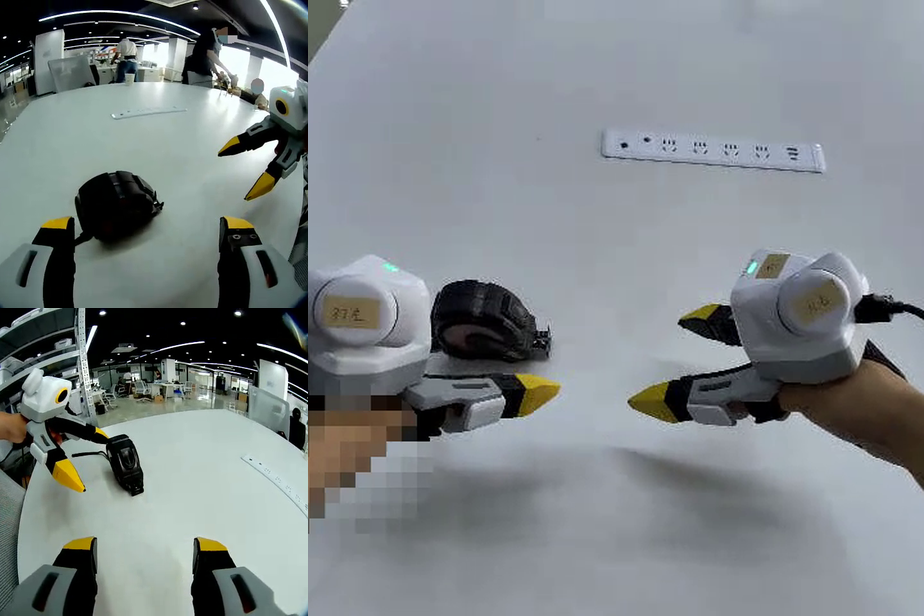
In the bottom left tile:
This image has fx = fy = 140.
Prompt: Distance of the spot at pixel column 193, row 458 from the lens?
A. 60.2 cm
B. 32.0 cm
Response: B

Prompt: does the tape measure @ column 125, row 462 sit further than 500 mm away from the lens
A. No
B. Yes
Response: A

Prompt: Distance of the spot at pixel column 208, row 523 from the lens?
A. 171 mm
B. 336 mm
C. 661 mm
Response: A

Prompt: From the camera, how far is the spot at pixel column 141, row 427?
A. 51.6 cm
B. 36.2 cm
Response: A

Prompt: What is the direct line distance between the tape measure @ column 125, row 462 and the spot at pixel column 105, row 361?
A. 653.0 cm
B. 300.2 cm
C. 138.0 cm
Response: A

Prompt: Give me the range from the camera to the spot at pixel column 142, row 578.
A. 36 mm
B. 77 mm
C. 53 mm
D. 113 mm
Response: D

